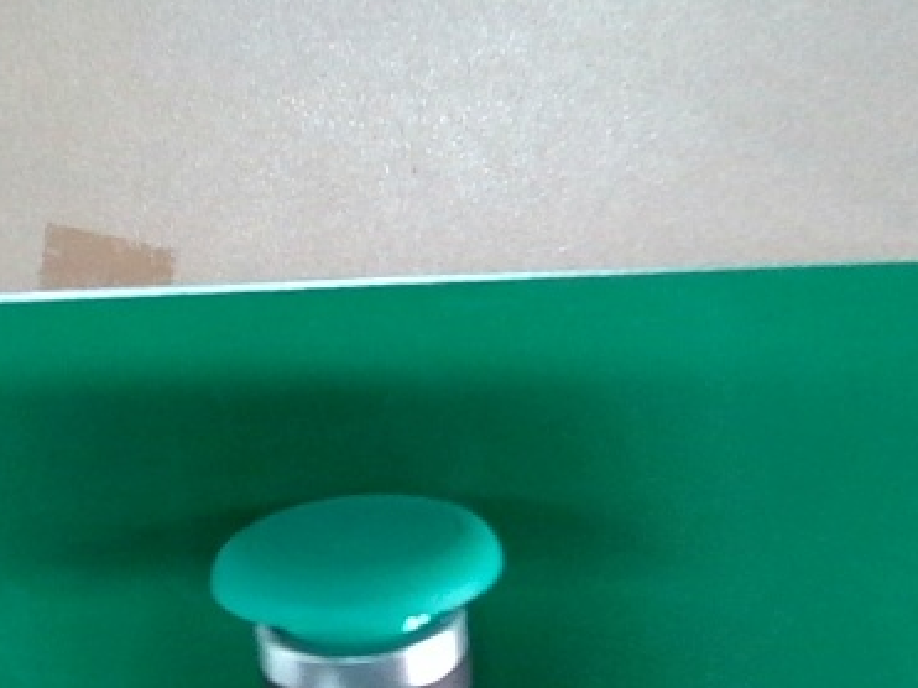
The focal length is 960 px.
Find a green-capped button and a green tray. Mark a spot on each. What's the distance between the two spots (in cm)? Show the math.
Green-capped button: pixel (355, 572), depth ≈ 12.2 cm
Green tray: pixel (822, 617), depth ≈ 14.7 cm
Difference across the image ≈ 7.2 cm
Depth difference = 14.7 - 12.2 = 2.5 cm
Straight-line distance = sqrt(difference across the image^2 + depth difference^2) = sqrt(7.2^2 + 2.5^2) = 7.6 cm
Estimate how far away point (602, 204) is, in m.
0.203
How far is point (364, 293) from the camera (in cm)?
13.9
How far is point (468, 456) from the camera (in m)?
0.144
